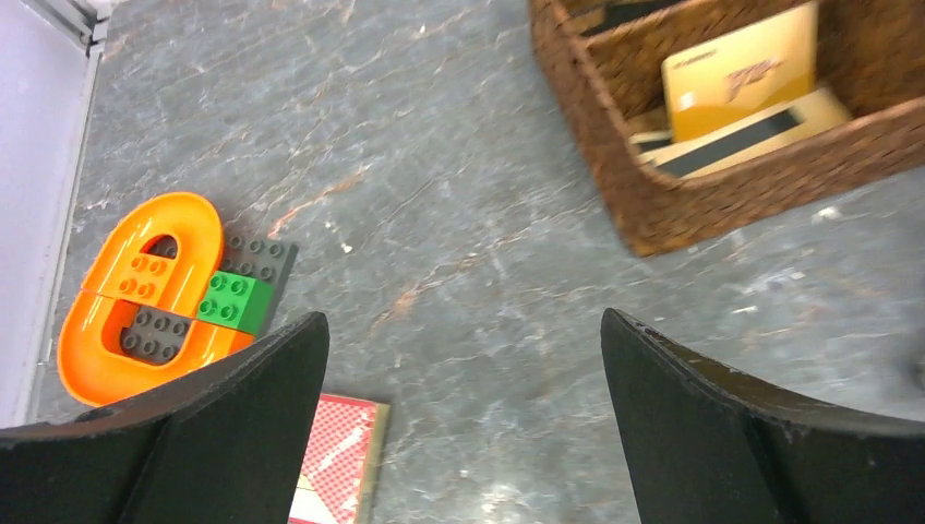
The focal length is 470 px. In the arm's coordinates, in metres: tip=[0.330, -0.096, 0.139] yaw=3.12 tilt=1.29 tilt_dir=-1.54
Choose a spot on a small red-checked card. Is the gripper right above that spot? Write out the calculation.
Small red-checked card: at (340, 453)
Going straight down, the gripper lands at: (511, 383)
Gap right in the picture ≈ -0.089 m
Gap up in the picture ≈ -0.036 m
Picture right, in the arm's axes = (cos(yaw), sin(yaw)) = (cos(3.12), sin(3.12)) = (-1.000, 0.022)
Picture up, in the arm's axes = (-sin(yaw), cos(yaw)) = (-0.022, -1.000)
Move = gap right × picture right + gap up × picture up = -0.089 × (-1.000, 0.022) + (-0.036) × (-0.022, -1.000) = (0.090, 0.034) m
Target = tip + move = (0.330, -0.096) + (0.090, 0.034) = (0.420, -0.062) m
Distance to move = √(0.090² + 0.034²) = 0.096 m
Lined up (within 0.02 m)? 0.096 ≥ 0.02, so no
